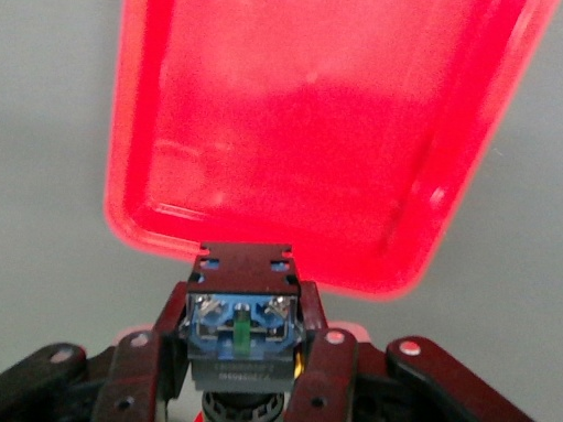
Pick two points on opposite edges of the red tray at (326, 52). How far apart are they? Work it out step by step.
Physical size ≈ 26.7 cm
Edges: (119, 60), (508, 97)
Size in the image = √((508 - 119)² + (97 - 60)²) = 391 px
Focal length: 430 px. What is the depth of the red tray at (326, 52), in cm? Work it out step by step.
Distance from the camera = focal length · physical size / size in the image = 430 · 26.7 / 391 = 29.4 cm
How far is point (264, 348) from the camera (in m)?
0.124
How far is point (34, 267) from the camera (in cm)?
38.9
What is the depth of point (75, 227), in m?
0.371
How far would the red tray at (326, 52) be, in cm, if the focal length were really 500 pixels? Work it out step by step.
Distance from the camera = focal length · physical size / size in the image = 500 · 26.7 / 391 = 34.1 cm
